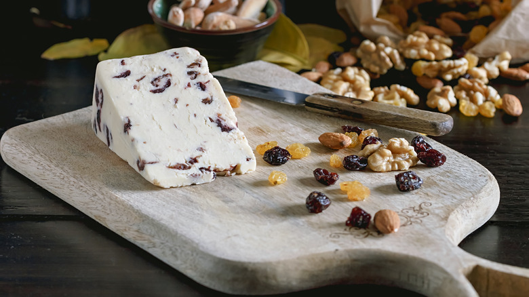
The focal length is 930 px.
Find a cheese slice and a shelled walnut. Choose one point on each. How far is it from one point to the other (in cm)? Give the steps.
Cheese slice: pixel (169, 118), depth ≈ 56.5 cm
Shelled walnut: pixel (348, 82), depth ≈ 72.8 cm
Gap in the image plane ≈ 12.9 cm
Depth gap = 72.8 - 56.5 = 16.3 cm
Distance = sqrt(gap in the image plane^2 + depth gap^2) = sqrt(12.9^2 + 16.3^2) = 20.8 cm
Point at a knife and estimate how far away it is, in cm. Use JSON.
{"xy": [346, 108], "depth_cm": 62.4}
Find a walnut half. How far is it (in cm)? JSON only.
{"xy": [393, 156], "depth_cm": 57.5}
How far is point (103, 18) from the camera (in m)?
0.829
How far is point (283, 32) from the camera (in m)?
0.800
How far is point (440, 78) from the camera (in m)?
0.747
